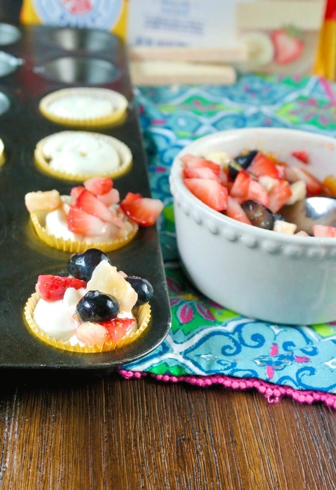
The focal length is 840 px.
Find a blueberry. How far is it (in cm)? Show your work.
Location: (97, 307)
Edge pixels: (76, 308), (119, 306)
Size in pixels = sqrt((119 - 76)^2 + (308 - 306)^2) = 43 px
Physical size: about 1.6 cm
Depth = focal length * physical size / size in pixels = 840 * 1.6 / 43 = 31.3 cm
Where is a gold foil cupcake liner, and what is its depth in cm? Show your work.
Location: (106, 346)
Edge pixels: (29, 328), (141, 332)
Size in pixels = sqrt((141 - 29)^2 + (332 - 328)^2) = 112 px
Physical size: about 4.3 cm
Depth = focal length * physical size / size in pixels = 840 * 4.3 / 112 = 32.2 cm
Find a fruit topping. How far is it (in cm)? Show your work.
Location: (113, 285)
Edge pixels: (94, 269), (134, 304)
Size in pixels = sqrt((134 - 94)^2 + (304 - 269)^2) = 53 px
Physical size: about 2.0 cm
Depth = focal length * physical size / size in pixels = 840 * 2.0 / 53 = 31.7 cm
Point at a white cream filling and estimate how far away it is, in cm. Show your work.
Location: (64, 317)
Edge pixels: (32, 317), (134, 317)
Size in pixels = 134 - 32 = 102 px
Physical size: about 3.9 cm
Depth = focal length * physical size / size in pixels = 840 * 3.9 / 102 = 32.1 cm
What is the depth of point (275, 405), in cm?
33.5
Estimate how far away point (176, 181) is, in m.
0.37
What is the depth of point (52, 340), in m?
0.32
